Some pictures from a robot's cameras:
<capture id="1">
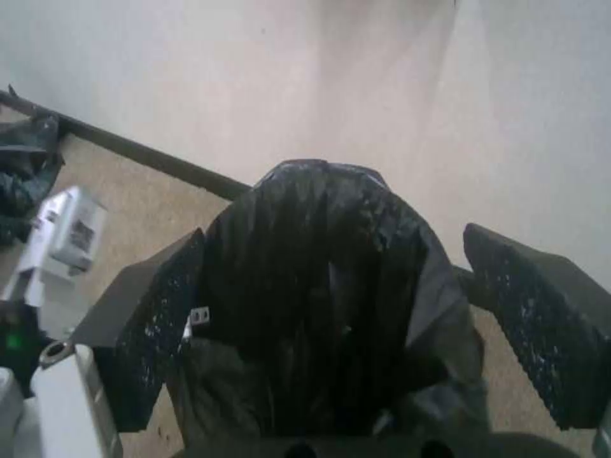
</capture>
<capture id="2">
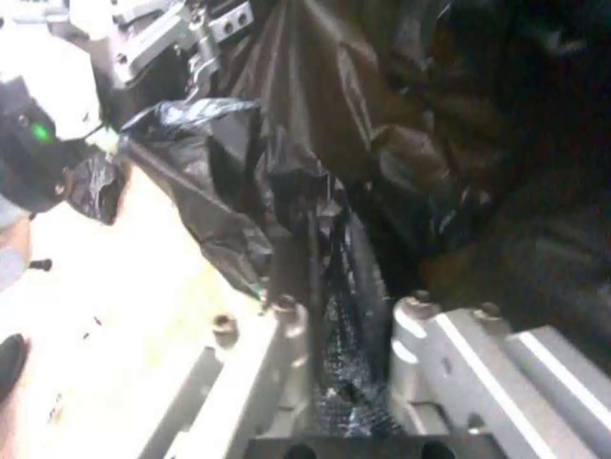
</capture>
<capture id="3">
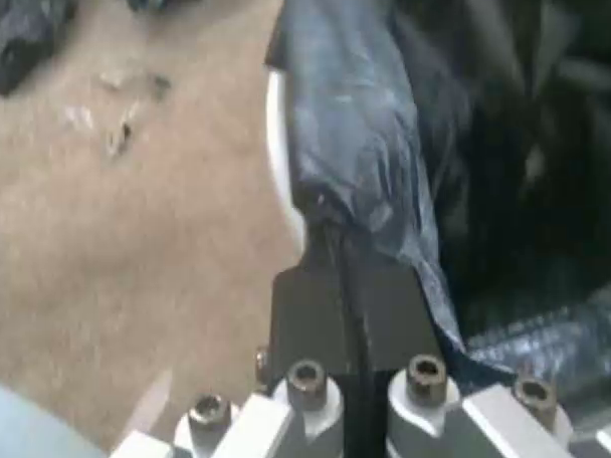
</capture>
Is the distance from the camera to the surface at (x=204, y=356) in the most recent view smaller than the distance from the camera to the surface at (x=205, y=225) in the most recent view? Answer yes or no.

Yes

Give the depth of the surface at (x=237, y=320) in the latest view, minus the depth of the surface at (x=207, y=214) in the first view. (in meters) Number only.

-0.186

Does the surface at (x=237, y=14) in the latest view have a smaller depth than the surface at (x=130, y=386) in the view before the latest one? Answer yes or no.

No

